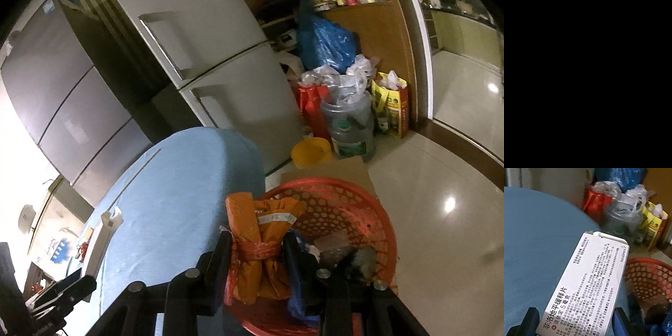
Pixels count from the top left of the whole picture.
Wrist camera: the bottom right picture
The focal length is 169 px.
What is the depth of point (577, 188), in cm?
101.4
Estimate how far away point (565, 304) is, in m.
0.115
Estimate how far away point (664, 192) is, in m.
1.074
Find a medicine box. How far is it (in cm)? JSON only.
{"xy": [588, 293], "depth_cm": 11.9}
